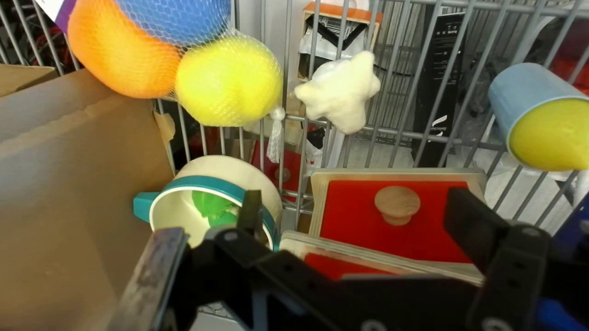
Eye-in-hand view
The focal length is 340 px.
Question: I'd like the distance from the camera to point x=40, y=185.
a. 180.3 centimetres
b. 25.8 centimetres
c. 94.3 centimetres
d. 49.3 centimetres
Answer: b

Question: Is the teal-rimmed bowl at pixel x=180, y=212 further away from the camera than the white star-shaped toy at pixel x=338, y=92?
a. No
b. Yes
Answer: b

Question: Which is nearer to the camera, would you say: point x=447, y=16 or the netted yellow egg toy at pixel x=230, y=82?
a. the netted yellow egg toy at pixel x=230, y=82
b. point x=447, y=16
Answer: a

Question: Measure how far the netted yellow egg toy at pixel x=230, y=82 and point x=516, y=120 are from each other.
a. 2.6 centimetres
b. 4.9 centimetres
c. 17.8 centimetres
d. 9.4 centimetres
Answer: c

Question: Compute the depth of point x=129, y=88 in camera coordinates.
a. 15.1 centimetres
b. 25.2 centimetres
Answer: b

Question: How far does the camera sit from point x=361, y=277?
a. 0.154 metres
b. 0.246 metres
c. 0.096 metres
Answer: c

